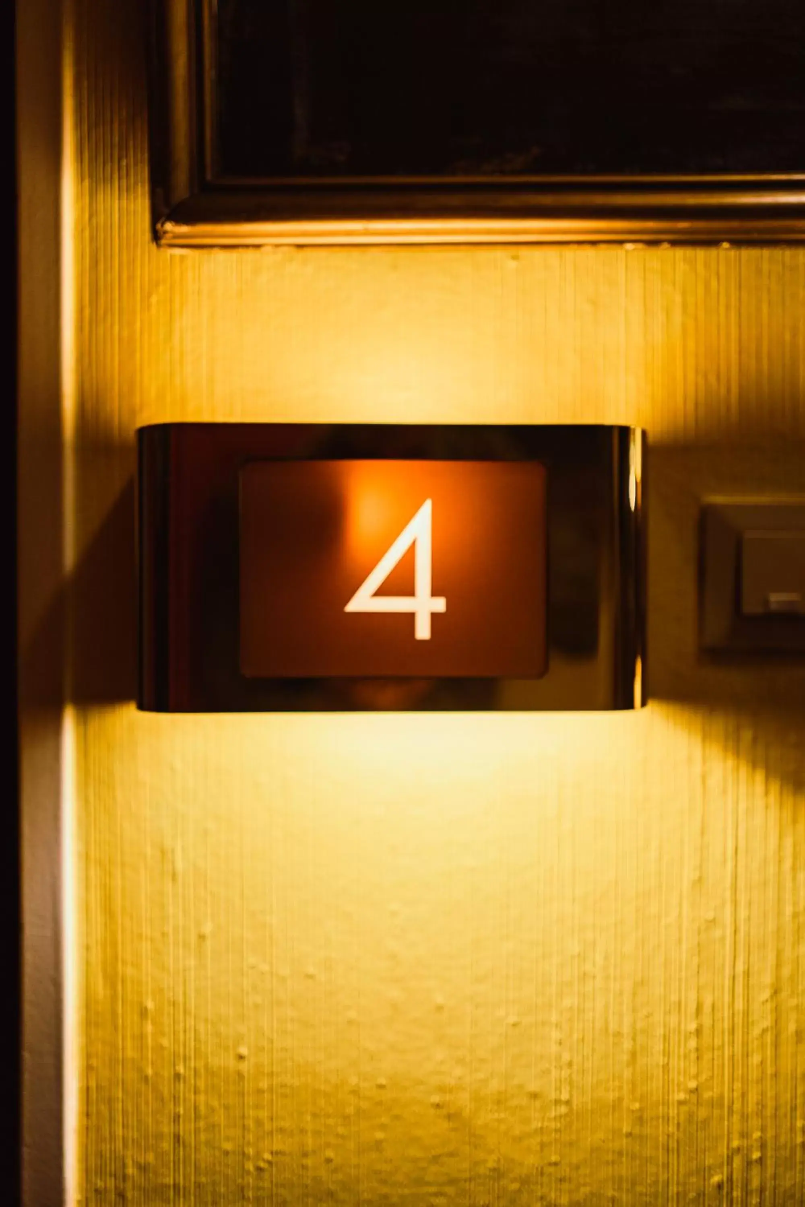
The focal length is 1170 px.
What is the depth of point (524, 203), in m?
0.624
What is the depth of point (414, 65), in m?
0.617
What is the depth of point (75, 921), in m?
0.662
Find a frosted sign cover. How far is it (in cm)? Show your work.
Position in the image: (393, 569)
Opposite edges: (240, 569), (544, 569)
Size in the image = 544 - 240 = 304 px
Real size ≈ 15.5 cm
Distance = focal length × real size / size in the image = 1170 × 15.5 / 304 = 59.7 cm
